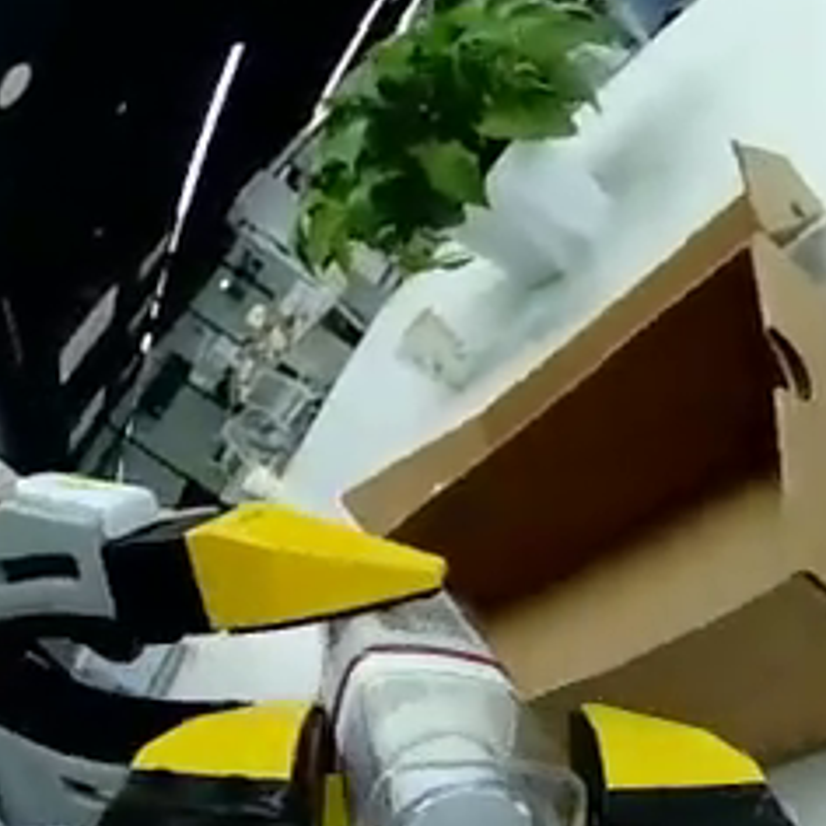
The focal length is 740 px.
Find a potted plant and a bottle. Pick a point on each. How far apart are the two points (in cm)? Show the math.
Potted plant: pixel (432, 152), depth ≈ 63.0 cm
Bottle: pixel (463, 799), depth ≈ 8.2 cm
Gap across the image ≈ 24.5 cm
Depth gap = 63.0 − 8.2 = 54.8 cm
Distance = √(gap across the image² + depth gap²) = √(24.5² + 54.8²) = 60.0 cm
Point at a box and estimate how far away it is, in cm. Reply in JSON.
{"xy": [673, 526], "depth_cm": 34.5}
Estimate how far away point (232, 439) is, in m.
5.36
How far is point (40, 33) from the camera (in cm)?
275.1
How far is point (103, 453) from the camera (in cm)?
523.5
